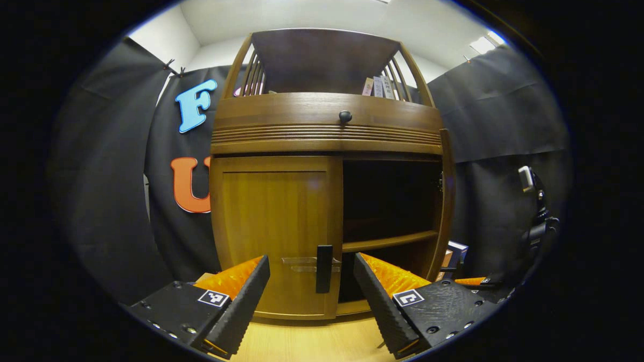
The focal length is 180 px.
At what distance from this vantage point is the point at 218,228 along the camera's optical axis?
27.4 cm

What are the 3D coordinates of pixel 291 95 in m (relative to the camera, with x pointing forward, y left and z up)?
(0.284, 0.057, 0.184)

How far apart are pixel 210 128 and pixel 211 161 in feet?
1.600

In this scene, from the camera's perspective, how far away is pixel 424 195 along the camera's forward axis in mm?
401

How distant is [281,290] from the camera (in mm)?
308

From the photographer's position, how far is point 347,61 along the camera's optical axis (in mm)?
520

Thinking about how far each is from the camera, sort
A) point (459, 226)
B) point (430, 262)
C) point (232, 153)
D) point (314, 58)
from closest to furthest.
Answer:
point (232, 153) < point (430, 262) < point (314, 58) < point (459, 226)

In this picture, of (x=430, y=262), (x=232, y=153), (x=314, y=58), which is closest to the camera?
(x=232, y=153)

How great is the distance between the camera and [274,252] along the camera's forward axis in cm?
29.8

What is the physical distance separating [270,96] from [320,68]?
452mm

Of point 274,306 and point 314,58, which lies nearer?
point 274,306

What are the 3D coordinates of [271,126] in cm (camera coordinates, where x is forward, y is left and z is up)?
(27.9, 8.9, 11.0)

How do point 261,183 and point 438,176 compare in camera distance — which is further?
point 438,176

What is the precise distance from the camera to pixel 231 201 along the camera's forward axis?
0.276m

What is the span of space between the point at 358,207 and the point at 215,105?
79.0cm

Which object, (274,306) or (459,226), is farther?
(459,226)

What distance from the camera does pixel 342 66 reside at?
0.556m

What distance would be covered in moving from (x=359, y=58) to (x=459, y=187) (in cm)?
97.6

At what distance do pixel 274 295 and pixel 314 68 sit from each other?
86.7 centimetres

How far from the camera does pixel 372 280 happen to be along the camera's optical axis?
95 mm

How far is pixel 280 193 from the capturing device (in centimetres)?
29.2

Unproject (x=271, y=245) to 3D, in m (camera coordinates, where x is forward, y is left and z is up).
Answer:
(0.296, 0.096, -0.138)

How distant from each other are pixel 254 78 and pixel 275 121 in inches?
15.15
